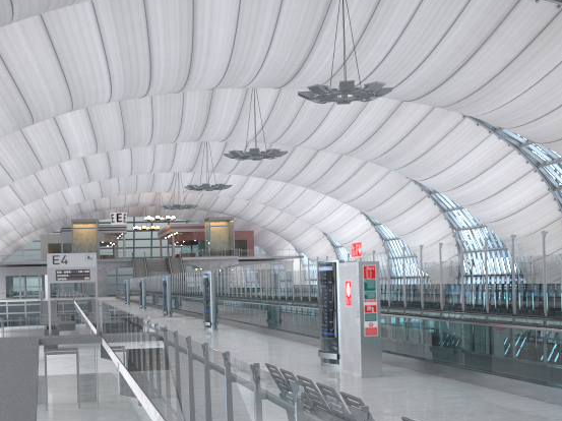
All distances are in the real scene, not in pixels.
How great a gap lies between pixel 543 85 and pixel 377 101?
51.9ft

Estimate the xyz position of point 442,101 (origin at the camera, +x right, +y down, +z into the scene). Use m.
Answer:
(8.76, -5.90, 50.34)

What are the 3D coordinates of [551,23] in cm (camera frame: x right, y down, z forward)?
(1242, -853, 4320)

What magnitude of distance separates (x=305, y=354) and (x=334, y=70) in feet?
97.1

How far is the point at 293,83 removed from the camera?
48.7 metres

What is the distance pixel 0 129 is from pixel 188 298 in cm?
1226

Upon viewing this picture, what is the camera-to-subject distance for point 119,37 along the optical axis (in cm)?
3998

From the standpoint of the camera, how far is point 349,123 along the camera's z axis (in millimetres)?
63114

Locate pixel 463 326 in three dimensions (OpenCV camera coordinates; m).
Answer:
(2.70, 1.73, 13.42)

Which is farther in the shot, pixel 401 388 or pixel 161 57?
pixel 161 57

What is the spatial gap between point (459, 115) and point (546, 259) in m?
49.0

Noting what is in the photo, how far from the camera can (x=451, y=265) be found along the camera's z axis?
57.3 feet

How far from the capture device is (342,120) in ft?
206

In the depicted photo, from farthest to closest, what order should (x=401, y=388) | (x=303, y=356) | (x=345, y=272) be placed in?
(x=303, y=356)
(x=345, y=272)
(x=401, y=388)

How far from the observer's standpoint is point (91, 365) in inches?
1854

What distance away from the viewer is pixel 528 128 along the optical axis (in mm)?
51181

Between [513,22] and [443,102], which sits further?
[443,102]

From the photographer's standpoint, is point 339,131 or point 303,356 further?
point 339,131

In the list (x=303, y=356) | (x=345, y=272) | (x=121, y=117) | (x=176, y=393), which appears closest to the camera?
(x=176, y=393)

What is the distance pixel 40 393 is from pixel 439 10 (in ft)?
90.2

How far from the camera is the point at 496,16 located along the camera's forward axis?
42.7m

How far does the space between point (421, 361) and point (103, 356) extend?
15919 mm

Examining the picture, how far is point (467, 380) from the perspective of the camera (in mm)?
13038
